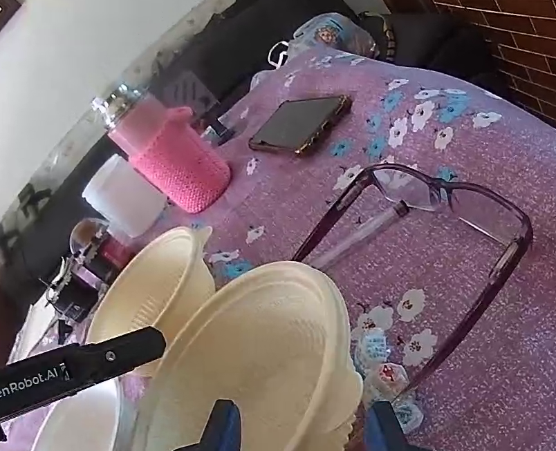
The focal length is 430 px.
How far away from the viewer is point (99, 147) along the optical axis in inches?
62.91

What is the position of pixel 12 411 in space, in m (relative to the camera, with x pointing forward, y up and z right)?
(0.131, -0.067, -0.106)

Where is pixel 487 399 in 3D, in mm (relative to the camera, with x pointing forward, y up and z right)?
(148, -69, 86)

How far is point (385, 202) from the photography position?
0.943ft

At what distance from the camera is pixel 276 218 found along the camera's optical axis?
1.221 feet

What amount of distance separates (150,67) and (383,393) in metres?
1.766

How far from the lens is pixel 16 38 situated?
1.453 meters

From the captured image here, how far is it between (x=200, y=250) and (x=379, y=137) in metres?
0.172

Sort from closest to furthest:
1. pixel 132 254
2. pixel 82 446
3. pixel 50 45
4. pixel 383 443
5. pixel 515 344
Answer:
1. pixel 383 443
2. pixel 515 344
3. pixel 82 446
4. pixel 132 254
5. pixel 50 45

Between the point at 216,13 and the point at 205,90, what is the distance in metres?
1.209

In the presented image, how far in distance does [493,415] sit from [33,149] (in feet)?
6.543

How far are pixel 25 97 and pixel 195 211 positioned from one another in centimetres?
157.6

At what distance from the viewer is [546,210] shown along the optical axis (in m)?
0.177

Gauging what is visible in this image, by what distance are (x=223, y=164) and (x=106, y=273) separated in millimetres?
213

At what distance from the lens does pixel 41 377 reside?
144 millimetres

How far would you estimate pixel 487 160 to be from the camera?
22.4cm

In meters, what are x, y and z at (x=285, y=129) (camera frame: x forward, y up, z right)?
(0.465, 0.107, 0.008)

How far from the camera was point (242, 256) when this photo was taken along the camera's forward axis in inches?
14.44

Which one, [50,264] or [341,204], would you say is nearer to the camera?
[341,204]

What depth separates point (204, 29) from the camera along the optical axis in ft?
5.261

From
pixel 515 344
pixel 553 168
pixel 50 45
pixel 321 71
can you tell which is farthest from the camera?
pixel 50 45

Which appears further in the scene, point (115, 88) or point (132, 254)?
point (132, 254)

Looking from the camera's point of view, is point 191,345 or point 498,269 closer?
point 498,269
